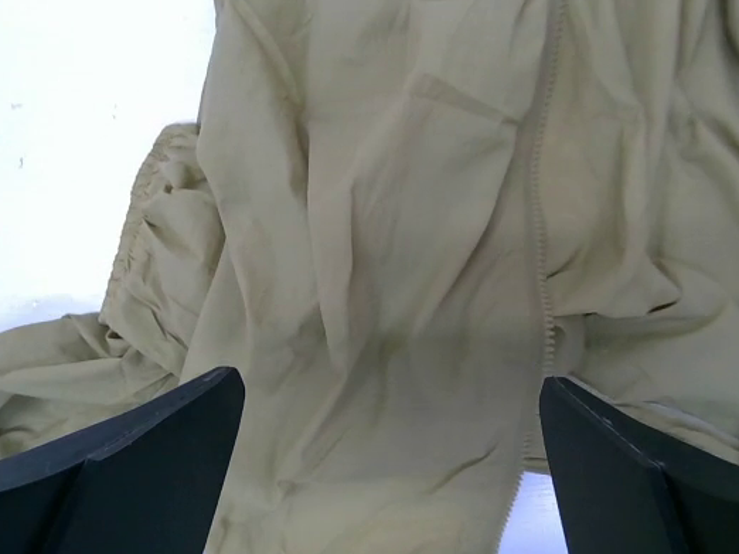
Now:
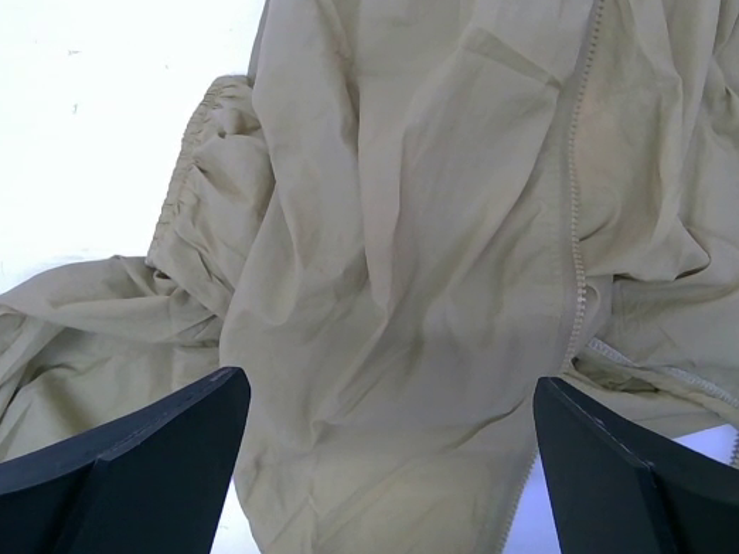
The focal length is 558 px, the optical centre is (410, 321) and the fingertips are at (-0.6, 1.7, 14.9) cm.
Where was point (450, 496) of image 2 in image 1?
[430, 542]
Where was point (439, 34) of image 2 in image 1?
[389, 76]
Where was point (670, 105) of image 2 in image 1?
[632, 135]
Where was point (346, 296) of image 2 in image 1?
[304, 350]
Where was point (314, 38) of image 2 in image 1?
[259, 86]
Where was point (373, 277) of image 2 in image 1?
[329, 331]
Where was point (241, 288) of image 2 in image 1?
[194, 346]
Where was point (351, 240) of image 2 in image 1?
[305, 295]
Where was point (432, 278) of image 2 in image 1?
[393, 326]
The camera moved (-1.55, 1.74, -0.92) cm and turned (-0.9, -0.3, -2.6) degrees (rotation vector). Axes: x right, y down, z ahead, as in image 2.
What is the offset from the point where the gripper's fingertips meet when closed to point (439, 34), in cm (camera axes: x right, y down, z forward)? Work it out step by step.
In image 1: (389, 76)
Lens distortion: small
Corrected for the turn = (389, 76) rotated by (0.9, 0.3, 2.6) degrees = (403, 65)
Parallax in x = 403 - 439 = -36 px
Pixels from centre = 403 - 410 = -7 px
Depth = (focal length * move right - pixels from centre * move ahead) / parallax = (558 * (-1.55) - (-7) * (-0.92)) / (-36) = (-864.9 - 6.44) / (-36) = -871.34 / (-36) = 24.2 cm
Right of the camera = (x - centre x) * depth / focal length = (439 - 410) * 24.2 / 558 = 1.3 cm
Down from the camera = (y - centre y) * depth / focal length = (34 - 321) * 24.2 / 558 = -12.4 cm
From the fingertips = (right, down, depth) - fingertips = (1.3, -12.4, 24.2) - (-0.6, 1.7, 14.9) = (1.9, -14.1, 9.3) cm
Between the fingers? no
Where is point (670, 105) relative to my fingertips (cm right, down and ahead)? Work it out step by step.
In image 1: (632, 135)
Lens distortion: small
Corrected for the turn = (632, 135) rotated by (0.9, 0.3, 2.6) degrees = (645, 135)
Parallax in y = 135 - 105 = 30 px
Pixels from centre = 135 - 321 = -186 px
Depth = (focal length * move down - pixels from centre * move ahead) / parallax = (558 * 1.74 - (-186) * (-0.92)) / 30 = (970.92 - 171.12) / 30 = 799.8 / 30 = 26.7 cm
Right of the camera: about 12.6 cm
Down from the camera: about -10.4 cm
From the fingertips = (right, down, depth) - fingertips = (12.6, -10.4, 26.7) - (-0.6, 1.7, 14.9) = (13.2, -12.1, 11.8) cm
Between the fingers? no
